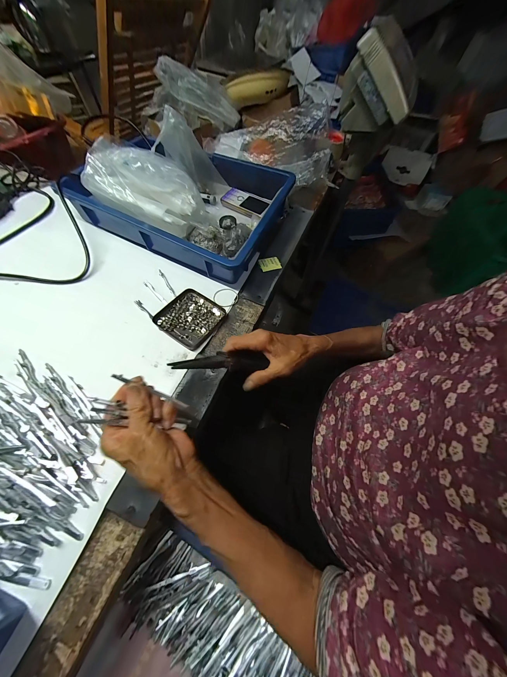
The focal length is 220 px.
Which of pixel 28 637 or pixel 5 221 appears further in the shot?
pixel 5 221

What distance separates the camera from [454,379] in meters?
0.208

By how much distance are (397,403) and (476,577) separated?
0.475 ft

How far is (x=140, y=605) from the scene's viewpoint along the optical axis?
0.314 metres

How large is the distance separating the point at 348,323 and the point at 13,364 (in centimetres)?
123.3

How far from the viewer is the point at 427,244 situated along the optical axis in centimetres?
126.9

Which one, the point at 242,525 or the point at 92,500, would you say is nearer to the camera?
the point at 242,525

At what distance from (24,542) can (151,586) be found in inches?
7.72

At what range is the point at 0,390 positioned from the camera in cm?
31.6

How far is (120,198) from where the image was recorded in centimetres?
38.7

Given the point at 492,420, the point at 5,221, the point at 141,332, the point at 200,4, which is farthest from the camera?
the point at 200,4

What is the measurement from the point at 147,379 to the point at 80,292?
0.780 feet

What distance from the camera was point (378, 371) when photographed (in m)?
0.302

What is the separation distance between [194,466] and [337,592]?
17.1cm

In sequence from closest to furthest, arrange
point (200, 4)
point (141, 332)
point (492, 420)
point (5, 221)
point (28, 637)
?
point (492, 420) < point (28, 637) < point (141, 332) < point (5, 221) < point (200, 4)

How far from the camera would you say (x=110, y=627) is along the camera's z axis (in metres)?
0.322

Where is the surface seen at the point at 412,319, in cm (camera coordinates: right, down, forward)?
(23.8, -2.9, 32.6)

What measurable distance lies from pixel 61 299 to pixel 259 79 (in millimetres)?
762

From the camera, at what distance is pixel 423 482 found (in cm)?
18.6

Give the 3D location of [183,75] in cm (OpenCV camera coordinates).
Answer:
(-22.1, -82.4, 68.4)

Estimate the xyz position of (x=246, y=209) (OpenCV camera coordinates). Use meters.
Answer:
(-0.016, -0.302, 0.513)

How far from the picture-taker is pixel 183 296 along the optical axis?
0.412 meters

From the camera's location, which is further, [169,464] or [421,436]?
[421,436]
